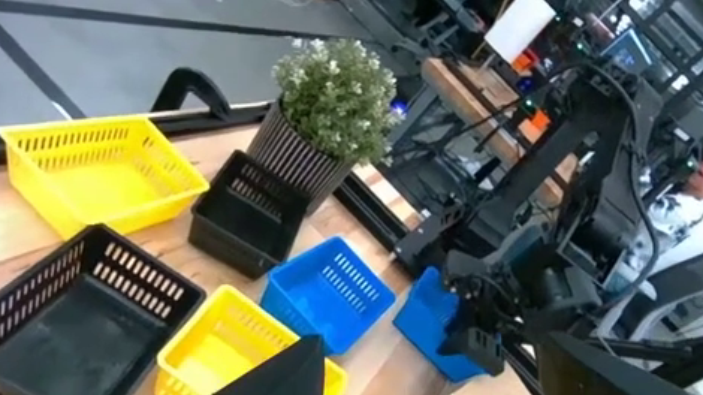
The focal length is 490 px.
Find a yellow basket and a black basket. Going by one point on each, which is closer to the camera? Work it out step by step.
Yellow basket: pixel (100, 171), depth ≈ 51.5 cm
Black basket: pixel (54, 346), depth ≈ 38.1 cm
Compare the depths: 38.1 < 51.5
Closer to the camera: black basket
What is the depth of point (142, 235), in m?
0.504
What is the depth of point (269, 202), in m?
0.652
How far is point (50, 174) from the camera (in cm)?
47.2
